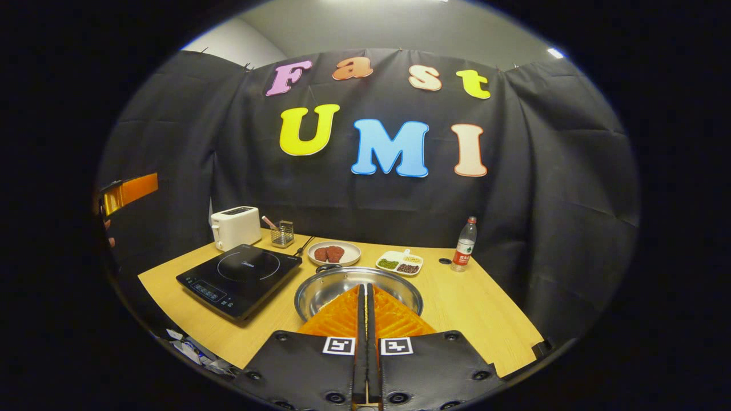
the point at x=517, y=165 observed depth: 69.9 cm
the point at x=283, y=254 observed depth: 54.6 cm
the point at x=346, y=221 observed depth: 89.2 cm
the point at x=438, y=105 observed depth: 73.7 cm
the point at x=249, y=133 observed depth: 84.4 cm
the point at x=324, y=280 observed depth: 41.0 cm
the point at x=310, y=136 depth (from camera): 84.2 cm
point-to-point distance the point at x=346, y=221–the point at x=283, y=254: 40.1 cm
